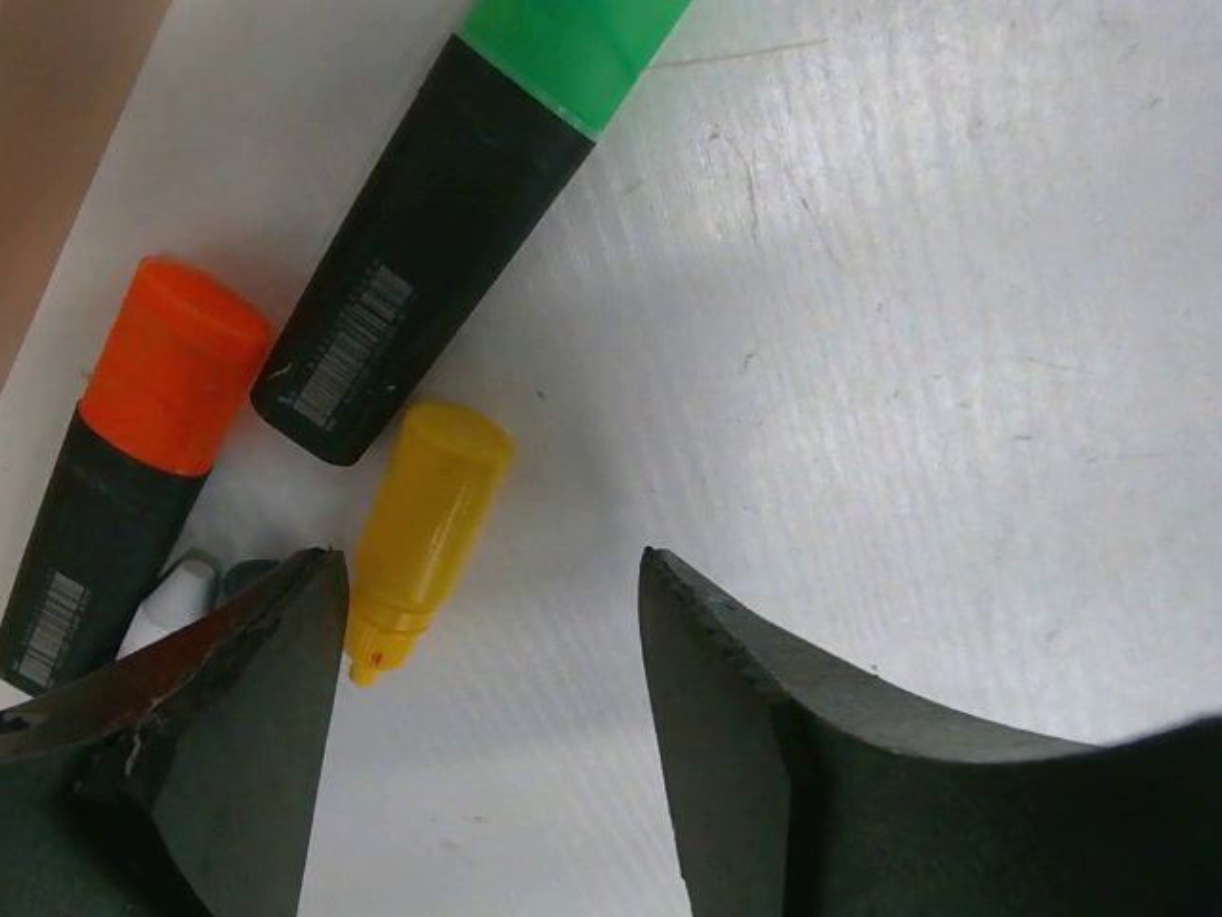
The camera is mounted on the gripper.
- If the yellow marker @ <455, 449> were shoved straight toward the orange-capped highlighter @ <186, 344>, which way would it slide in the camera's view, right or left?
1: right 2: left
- 2
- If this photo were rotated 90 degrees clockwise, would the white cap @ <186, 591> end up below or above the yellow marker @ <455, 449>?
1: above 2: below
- 1
